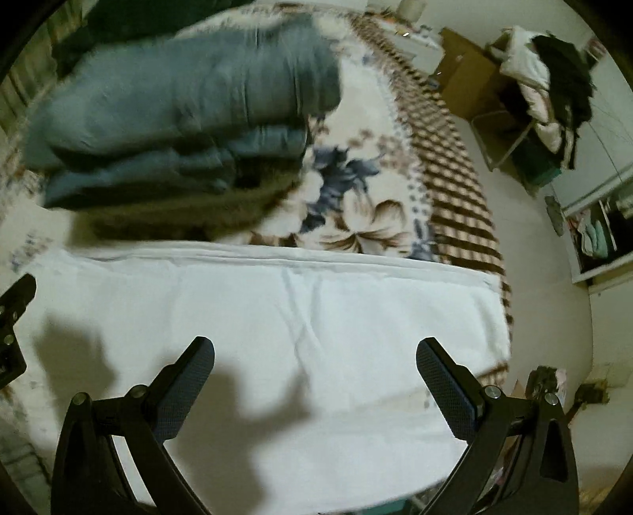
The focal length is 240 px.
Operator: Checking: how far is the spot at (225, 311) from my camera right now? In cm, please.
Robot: 32.5 centimetres or so.
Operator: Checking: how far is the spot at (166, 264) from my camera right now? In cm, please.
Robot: 32.2 centimetres or so.
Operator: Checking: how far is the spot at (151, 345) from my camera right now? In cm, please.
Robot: 28.7 centimetres or so.
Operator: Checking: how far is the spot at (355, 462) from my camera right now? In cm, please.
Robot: 31.4 centimetres or so.
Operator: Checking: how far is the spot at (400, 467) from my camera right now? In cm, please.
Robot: 32.4 centimetres or so.
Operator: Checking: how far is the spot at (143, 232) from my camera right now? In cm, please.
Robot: 33.2 centimetres or so.
